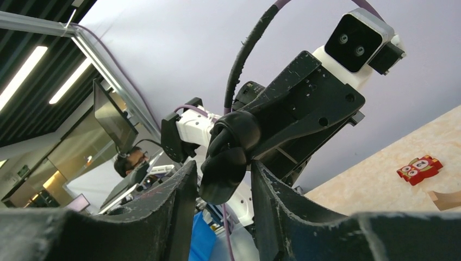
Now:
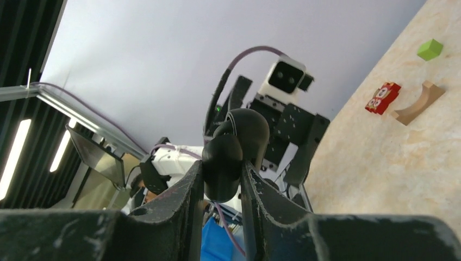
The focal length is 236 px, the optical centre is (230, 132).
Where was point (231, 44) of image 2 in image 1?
[282, 56]
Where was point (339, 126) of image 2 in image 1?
[360, 176]
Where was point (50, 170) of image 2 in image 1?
[50, 101]
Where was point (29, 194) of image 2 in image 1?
[21, 119]
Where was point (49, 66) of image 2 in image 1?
[93, 12]
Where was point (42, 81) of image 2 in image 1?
[81, 25]
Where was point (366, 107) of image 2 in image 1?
[398, 171]
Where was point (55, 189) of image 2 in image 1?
[48, 121]
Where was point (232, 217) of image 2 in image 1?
[221, 219]
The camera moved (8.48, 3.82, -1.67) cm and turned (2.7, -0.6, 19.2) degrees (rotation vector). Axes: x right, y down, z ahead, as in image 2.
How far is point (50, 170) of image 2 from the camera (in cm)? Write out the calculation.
Same point in image 1: (50, 101)
Lens distortion: small
Corrected for the turn = (50, 101) rotated by (-2.7, 0.6, -19.2) degrees = (55, 172)
Parallax in x = 55 − 50 = 5 px, too small to triangulate
Depth ≈ 342.3 cm
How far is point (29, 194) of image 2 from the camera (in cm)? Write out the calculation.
Same point in image 1: (21, 119)
Lens distortion: small
Corrected for the turn = (21, 119) rotated by (-2.7, 0.6, -19.2) degrees = (33, 199)
Parallax in y = 199 − 194 = 5 px, too small to triangulate
Depth ≈ 333.4 cm
